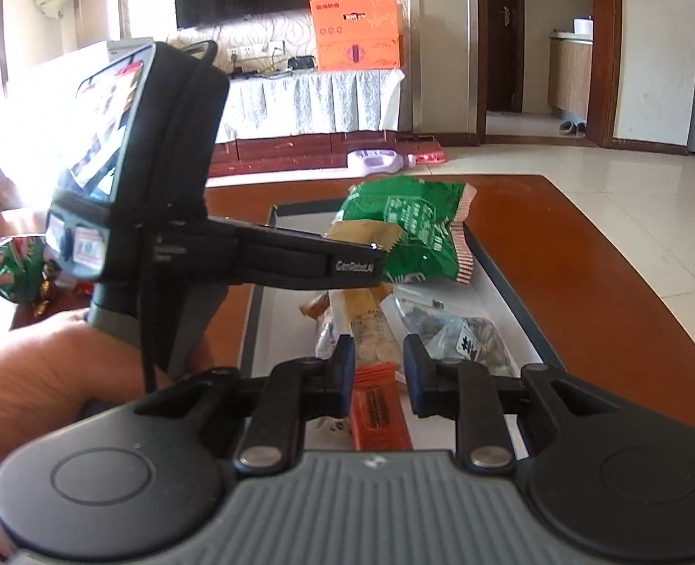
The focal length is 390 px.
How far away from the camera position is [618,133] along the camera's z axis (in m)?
2.056

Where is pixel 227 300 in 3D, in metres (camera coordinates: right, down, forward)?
(-0.103, 0.017, 0.327)

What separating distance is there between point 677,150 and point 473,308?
314.5cm

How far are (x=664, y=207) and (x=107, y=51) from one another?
9.025 feet

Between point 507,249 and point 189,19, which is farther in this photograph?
point 189,19

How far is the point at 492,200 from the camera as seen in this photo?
1.480ft

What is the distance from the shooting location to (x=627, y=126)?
6.623 ft

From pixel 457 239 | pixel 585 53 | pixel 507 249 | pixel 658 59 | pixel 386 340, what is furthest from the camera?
pixel 585 53

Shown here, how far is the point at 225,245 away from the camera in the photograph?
5.29 inches

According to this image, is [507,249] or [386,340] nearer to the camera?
[386,340]

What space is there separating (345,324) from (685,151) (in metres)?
3.326

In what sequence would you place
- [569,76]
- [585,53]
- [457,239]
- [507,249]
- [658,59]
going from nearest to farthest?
[457,239]
[507,249]
[658,59]
[585,53]
[569,76]

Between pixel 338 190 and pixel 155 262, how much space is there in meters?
0.424

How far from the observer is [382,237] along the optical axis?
26.7 cm

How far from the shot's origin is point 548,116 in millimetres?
2942

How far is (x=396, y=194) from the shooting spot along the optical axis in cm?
29.9

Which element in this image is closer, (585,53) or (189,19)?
(189,19)

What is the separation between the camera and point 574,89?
2496mm

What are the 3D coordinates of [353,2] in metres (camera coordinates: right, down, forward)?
(0.003, -1.233, 1.417)

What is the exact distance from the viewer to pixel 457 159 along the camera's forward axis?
1947 mm

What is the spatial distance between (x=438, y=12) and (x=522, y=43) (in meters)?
1.579

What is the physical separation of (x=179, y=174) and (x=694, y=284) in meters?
1.421

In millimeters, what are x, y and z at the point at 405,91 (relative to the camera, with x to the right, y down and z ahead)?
(317, -1077, 2013)
